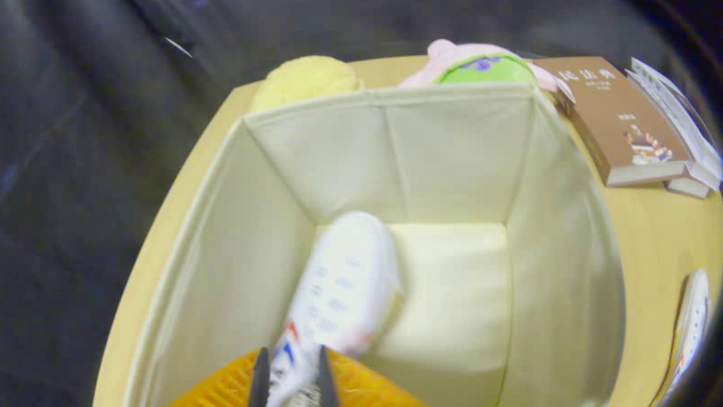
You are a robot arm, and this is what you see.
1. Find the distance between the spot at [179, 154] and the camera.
About 653 mm.
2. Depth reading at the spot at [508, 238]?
About 244 mm.
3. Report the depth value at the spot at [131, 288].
About 336 mm.
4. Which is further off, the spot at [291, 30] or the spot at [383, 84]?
The spot at [291, 30].
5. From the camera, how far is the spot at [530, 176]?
About 182 mm.
